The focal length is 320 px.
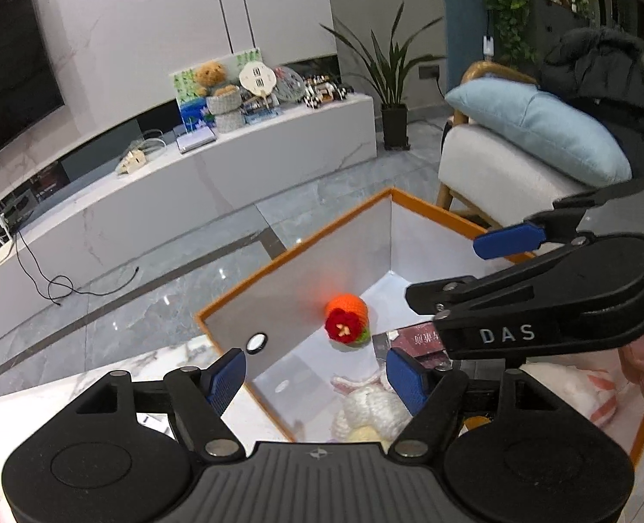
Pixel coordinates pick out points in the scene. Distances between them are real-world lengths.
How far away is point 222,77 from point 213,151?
0.330 m

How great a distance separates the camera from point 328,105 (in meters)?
1.239

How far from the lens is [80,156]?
105.0 cm

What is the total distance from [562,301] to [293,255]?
0.203 m

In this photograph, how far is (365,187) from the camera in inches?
50.99

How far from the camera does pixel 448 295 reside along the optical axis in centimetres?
13.1

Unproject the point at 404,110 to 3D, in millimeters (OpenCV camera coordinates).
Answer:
(391, -719, 1384)

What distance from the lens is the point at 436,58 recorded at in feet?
3.390

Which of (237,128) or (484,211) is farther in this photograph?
(237,128)

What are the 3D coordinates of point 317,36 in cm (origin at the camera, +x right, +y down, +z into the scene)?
(-1.9, -103.9, 122.5)

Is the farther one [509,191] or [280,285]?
[509,191]

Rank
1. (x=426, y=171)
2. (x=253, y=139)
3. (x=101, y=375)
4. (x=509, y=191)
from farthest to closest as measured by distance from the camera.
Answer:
(x=426, y=171)
(x=253, y=139)
(x=509, y=191)
(x=101, y=375)

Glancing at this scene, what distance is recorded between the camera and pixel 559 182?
0.478m

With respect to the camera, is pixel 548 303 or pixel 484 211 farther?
pixel 484 211

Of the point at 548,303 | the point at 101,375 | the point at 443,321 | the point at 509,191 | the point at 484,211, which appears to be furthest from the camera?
the point at 484,211

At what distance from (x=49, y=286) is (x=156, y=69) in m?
1.004

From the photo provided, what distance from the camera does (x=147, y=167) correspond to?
1.065 meters

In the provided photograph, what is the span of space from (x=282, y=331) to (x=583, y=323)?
0.830 feet

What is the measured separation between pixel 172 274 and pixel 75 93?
2.877ft

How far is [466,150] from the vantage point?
2.192 feet

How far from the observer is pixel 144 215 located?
109.9 centimetres

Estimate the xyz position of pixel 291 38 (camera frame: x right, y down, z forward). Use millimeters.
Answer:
(-131, -997, 1183)

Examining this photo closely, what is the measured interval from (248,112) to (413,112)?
3.443 feet
